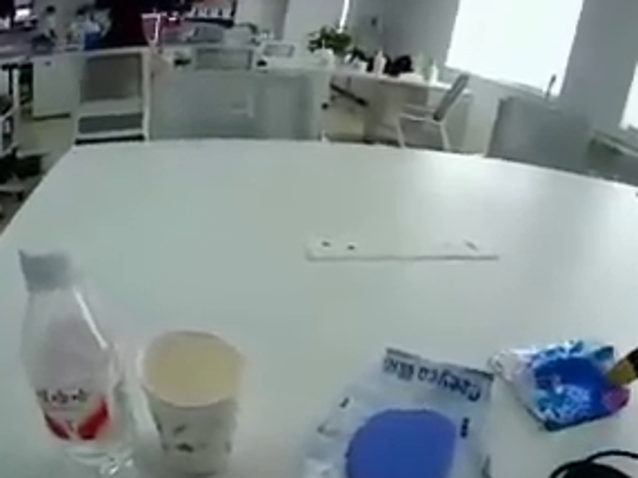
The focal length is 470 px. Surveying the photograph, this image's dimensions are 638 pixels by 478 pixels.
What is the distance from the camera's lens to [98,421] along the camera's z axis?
230 millimetres

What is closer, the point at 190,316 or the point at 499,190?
the point at 190,316

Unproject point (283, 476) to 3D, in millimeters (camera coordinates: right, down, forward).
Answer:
(-28, 164, 300)

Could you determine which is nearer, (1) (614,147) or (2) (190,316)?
(2) (190,316)

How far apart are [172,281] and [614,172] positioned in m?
2.405

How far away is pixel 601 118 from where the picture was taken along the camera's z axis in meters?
2.724

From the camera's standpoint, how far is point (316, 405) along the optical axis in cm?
36.8

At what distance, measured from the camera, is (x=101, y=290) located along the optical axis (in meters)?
0.491

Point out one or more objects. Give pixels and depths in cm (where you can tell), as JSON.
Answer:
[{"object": "wipes pack", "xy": [399, 467], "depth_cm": 30.2}, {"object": "water bottle", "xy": [72, 374]}, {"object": "thin white strip", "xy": [401, 250], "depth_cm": 65.6}, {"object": "round white table", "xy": [541, 303], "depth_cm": 57.3}, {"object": "paper cup", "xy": [192, 394]}]

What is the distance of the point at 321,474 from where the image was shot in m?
0.290

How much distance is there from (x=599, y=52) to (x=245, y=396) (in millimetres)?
3365

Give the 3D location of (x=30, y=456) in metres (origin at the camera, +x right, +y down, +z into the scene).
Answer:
(-0.226, 0.148, 0.280)

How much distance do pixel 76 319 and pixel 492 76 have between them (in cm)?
447.0

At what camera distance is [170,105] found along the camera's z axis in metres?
1.153

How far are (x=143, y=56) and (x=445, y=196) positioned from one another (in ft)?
6.614

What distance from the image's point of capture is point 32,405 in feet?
1.067

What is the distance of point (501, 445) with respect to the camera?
340 mm

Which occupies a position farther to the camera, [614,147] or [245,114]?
[614,147]
